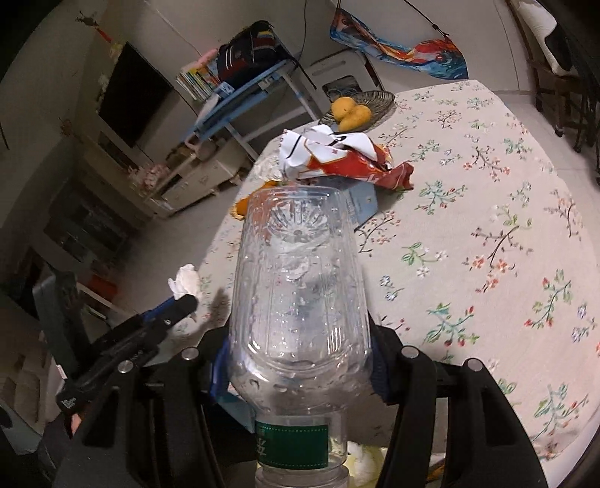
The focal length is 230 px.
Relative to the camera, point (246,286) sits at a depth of 10.3 cm.
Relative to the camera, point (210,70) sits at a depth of 109.3 cm.
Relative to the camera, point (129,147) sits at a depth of 195.2 cm.
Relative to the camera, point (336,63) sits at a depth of 85.8 cm.
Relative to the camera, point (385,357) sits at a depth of 7.6 cm.
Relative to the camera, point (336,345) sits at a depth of 9.0 cm.
